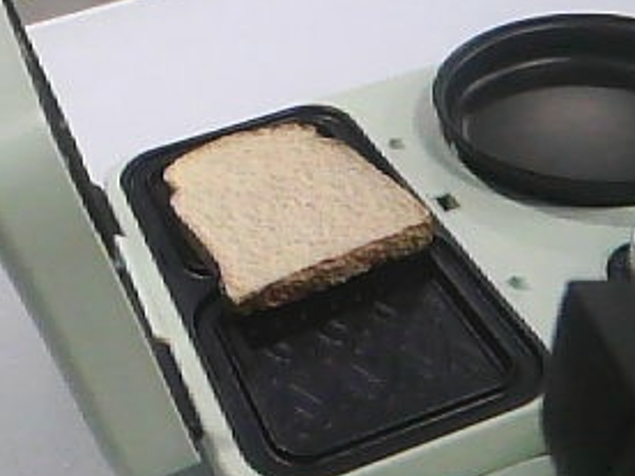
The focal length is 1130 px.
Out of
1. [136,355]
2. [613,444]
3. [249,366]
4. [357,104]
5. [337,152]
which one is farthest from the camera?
[357,104]

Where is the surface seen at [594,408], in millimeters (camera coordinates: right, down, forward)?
(24, 14, 102)

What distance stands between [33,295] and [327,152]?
0.891ft

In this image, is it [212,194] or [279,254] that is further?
[212,194]

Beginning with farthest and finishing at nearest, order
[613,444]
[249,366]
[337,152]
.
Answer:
[337,152], [249,366], [613,444]

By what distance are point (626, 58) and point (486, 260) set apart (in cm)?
19.6

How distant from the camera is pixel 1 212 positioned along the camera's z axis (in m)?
0.33

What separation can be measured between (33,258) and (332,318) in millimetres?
209

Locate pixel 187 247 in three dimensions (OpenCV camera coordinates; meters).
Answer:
(-0.065, 0.005, 0.564)

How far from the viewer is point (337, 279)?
532 mm

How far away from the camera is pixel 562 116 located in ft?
2.07

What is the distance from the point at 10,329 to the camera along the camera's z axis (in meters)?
0.62

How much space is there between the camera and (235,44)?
0.83 metres

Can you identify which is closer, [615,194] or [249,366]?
[249,366]

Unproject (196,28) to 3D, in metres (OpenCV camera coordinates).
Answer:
(-0.092, -0.160, 0.851)

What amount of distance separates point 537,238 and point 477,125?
0.326ft

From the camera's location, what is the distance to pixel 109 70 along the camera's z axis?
0.81m

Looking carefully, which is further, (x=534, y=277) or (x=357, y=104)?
(x=357, y=104)

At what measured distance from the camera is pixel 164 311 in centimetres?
53.1

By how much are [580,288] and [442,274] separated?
42.7 centimetres

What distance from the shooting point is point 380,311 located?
526mm

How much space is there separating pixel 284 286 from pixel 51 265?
188 mm

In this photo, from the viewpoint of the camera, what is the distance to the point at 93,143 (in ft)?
2.43
